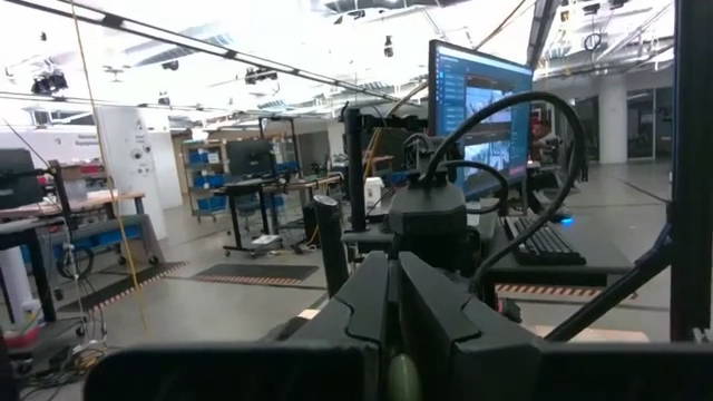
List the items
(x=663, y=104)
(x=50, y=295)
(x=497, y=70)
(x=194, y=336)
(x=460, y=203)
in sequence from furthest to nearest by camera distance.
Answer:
(x=663, y=104), (x=50, y=295), (x=194, y=336), (x=497, y=70), (x=460, y=203)

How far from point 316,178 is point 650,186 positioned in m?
4.714

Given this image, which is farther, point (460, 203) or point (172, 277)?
point (172, 277)

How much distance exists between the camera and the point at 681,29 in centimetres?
43.6

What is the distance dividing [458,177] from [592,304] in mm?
514

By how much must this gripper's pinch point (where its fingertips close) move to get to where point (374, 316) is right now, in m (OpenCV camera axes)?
(-0.007, 0.002, -0.044)

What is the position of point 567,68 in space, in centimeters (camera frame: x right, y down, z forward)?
(306.5, -199.6, 527.4)

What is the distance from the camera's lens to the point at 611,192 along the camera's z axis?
5.028m

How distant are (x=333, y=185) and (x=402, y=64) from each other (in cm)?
203.3

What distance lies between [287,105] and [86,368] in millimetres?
4419

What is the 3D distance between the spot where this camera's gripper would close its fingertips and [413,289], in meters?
0.028

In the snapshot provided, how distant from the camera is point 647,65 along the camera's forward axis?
5.146m

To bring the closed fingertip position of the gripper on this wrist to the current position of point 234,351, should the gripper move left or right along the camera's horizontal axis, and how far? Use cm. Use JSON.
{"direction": "left", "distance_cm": 2.2}

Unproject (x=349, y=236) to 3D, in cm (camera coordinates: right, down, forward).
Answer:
(-3.4, 10.7, 117.8)

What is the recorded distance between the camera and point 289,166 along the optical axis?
18.757 feet

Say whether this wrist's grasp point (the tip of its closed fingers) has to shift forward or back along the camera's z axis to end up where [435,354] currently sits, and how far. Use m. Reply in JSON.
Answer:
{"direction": "back", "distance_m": 0.041}

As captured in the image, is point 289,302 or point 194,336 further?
point 289,302

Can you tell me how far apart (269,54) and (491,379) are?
5212 millimetres

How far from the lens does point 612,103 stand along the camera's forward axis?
5221mm

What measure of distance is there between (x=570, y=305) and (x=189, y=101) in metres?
5.855

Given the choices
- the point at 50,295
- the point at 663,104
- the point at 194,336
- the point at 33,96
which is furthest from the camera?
the point at 663,104

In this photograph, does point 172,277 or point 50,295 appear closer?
point 50,295

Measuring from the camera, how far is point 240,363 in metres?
0.035

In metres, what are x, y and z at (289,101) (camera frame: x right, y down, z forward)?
(-1.143, -1.653, 5.847)

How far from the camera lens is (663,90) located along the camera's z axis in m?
5.165

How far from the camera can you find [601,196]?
16.161 feet

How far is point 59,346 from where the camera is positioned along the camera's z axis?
2770 mm
